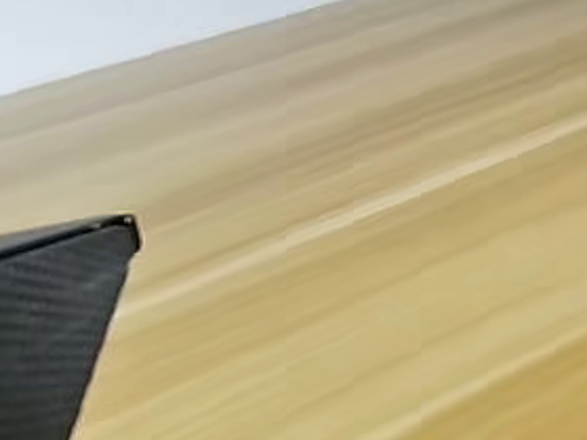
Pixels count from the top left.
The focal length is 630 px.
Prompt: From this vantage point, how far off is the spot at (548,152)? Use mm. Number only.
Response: 282

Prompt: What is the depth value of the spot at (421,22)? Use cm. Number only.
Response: 51.0

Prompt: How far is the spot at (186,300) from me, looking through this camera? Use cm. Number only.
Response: 26.7

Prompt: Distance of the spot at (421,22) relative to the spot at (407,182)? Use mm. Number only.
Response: 265

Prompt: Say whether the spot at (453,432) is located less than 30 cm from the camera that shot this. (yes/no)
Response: yes

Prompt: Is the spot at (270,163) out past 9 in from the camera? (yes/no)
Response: yes

